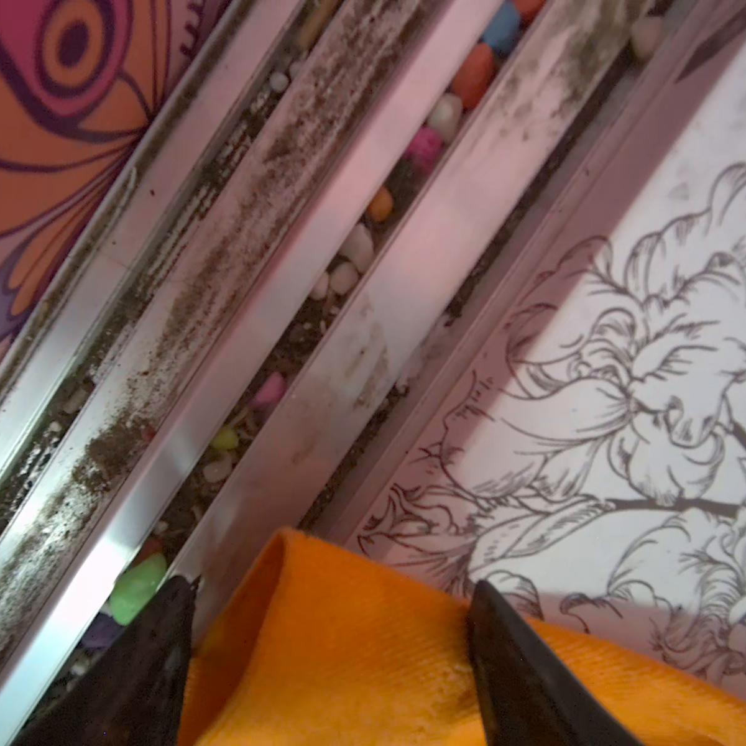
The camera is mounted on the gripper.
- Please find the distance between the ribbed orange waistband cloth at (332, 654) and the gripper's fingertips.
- 17 mm.
